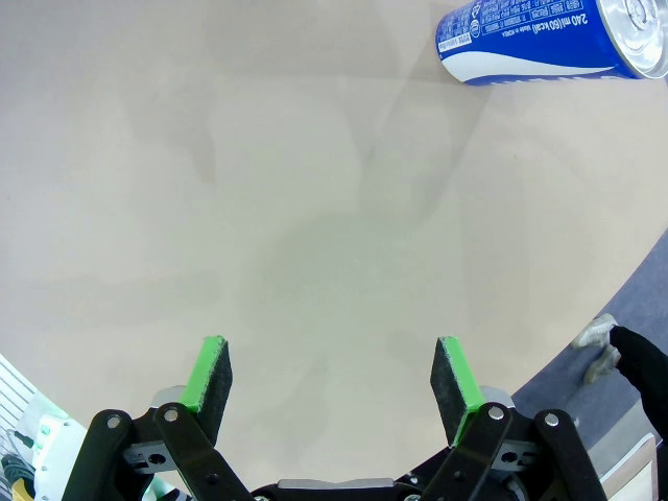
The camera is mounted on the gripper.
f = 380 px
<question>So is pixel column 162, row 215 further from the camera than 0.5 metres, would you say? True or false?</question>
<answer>false</answer>
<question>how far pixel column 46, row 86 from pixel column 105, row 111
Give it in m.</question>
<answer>Straight line: 0.050 metres.</answer>
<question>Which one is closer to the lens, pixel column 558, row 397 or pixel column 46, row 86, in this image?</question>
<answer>Pixel column 46, row 86 is in front.</answer>
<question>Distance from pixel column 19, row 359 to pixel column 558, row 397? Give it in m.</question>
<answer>That's roughly 2.133 metres.</answer>
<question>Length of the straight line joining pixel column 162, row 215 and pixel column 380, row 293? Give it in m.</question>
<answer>I'd say 0.147 metres.</answer>
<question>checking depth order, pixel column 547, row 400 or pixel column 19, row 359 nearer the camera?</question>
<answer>Going with pixel column 19, row 359.</answer>
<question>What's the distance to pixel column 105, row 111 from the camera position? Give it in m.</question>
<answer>That's 0.179 metres.</answer>
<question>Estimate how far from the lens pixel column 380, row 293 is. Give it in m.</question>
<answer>That's 0.247 metres.</answer>
